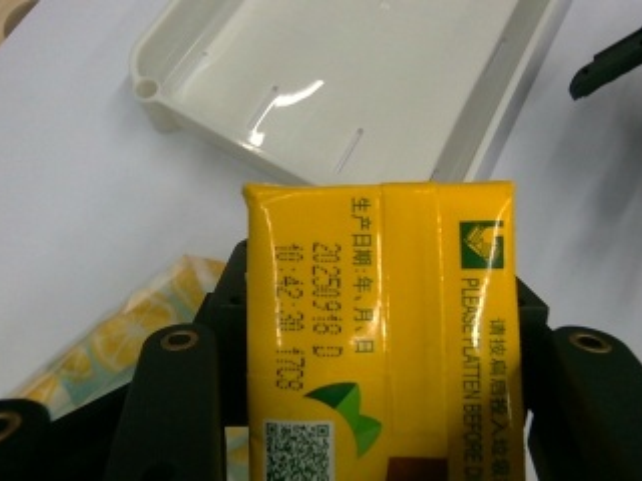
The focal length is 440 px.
The depth at the white tray at (197, 75) is 0.294 metres.
A straight line from the surface at (133, 113) to the white tray at (197, 75) would be 0.050 metres long.
The surface at (91, 155) sits 0.271 metres from the camera.
Along the camera's viewing axis, the surface at (578, 179) is 0.284 metres out.
Measured in 3D, the distance from the surface at (324, 93) to the surface at (91, 155) is 0.155 metres.
Of the surface at (496, 443) and the surface at (324, 93), the more distant from the viewpoint is the surface at (324, 93).
The distance from the camera to the surface at (372, 131) is 0.287 metres.
